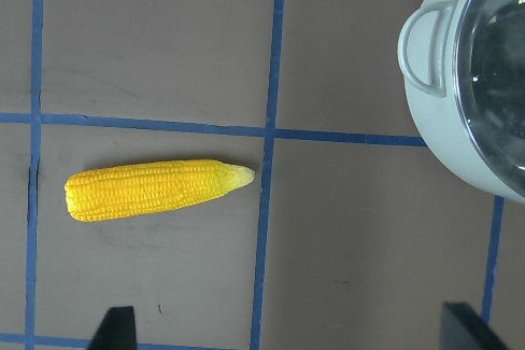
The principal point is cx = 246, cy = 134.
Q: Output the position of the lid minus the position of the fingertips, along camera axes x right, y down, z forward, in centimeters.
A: (23.8, -12.6, 29.4)
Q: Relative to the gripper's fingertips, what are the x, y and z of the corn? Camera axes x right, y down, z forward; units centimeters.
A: (-12.3, -0.7, 30.9)
